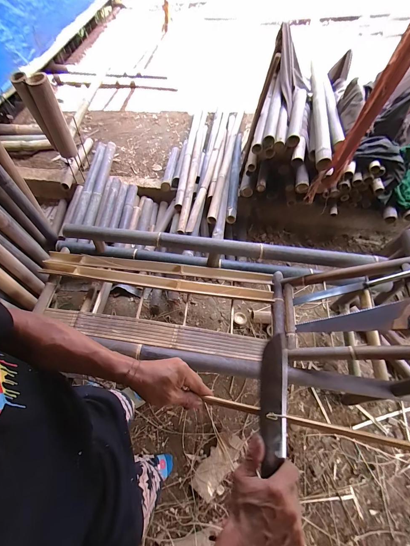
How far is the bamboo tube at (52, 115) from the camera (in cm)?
133.0
